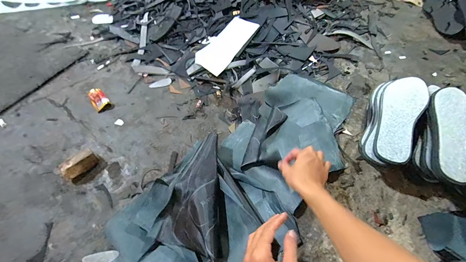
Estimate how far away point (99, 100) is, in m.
0.731
